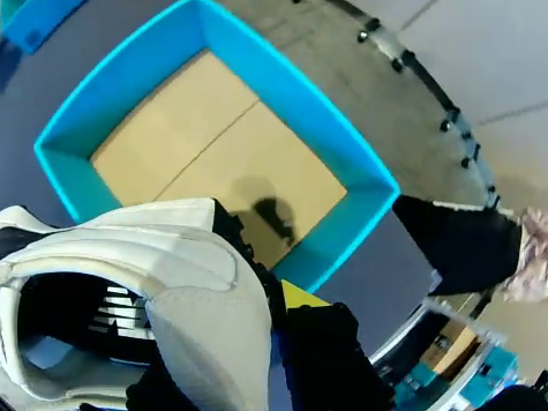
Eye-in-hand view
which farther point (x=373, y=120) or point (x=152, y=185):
point (x=373, y=120)
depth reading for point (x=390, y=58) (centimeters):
126.9
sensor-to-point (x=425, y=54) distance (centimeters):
109.2
